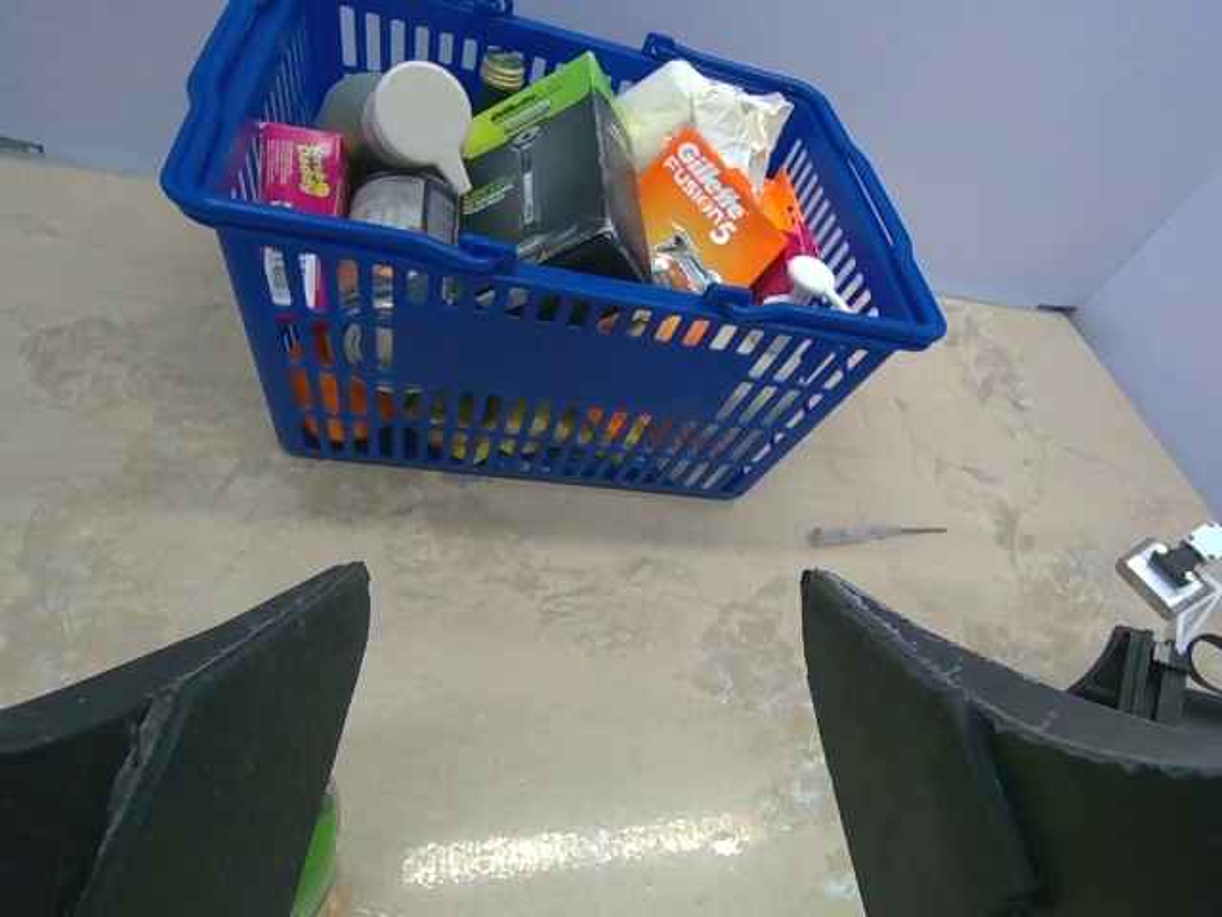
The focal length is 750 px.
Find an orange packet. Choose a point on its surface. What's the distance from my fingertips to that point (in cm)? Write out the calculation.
Where the fingertips would meet: at (582, 588), depth ≈ 14.8 cm
Orange packet: at (701, 209), depth ≈ 47.4 cm
Ahead = object depth - fingertip depth = 47.4 - 14.8 = 32.6 cm
Right of the fingertips ≈ 5.8 cm
Down from the fingertips ≈ -18.7 cm
Straight-line distance = √(ahead² + right² + down²) = √(32.6² + 5.8² + (-18.7)²) = 38.0 cm
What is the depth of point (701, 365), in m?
0.424
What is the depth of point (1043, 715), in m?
0.079
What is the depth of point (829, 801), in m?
0.444
